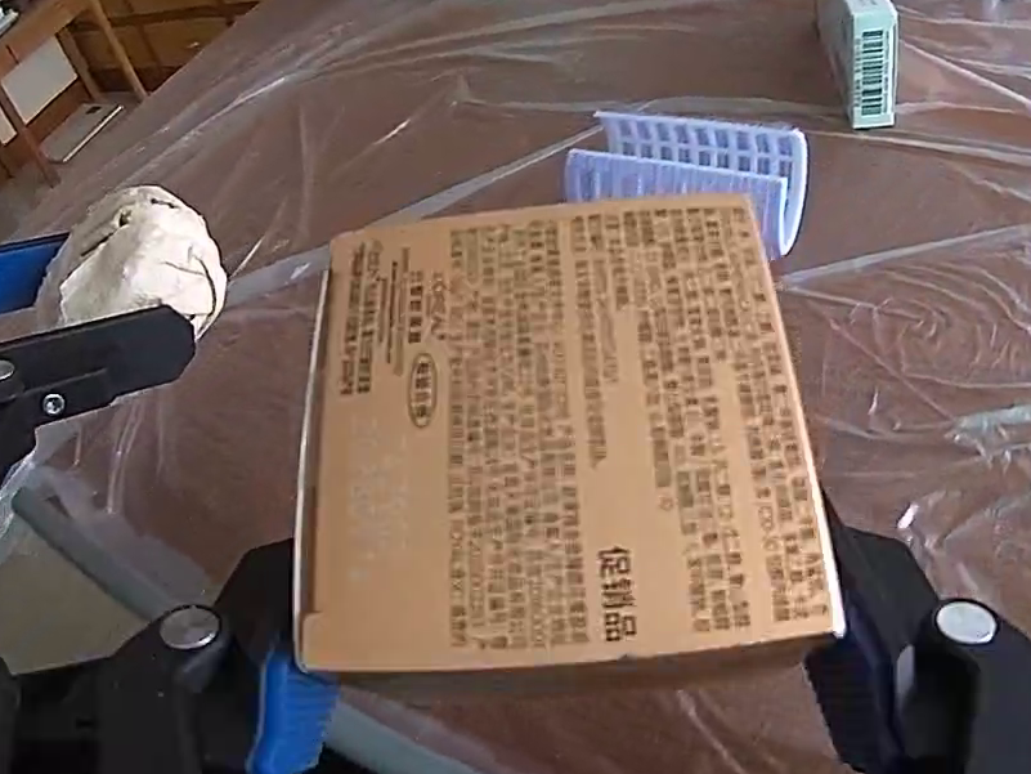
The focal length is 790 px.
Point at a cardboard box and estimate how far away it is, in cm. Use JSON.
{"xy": [555, 441], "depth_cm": 8.3}
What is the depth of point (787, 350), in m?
0.09
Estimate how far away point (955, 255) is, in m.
0.23
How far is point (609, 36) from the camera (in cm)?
36.2
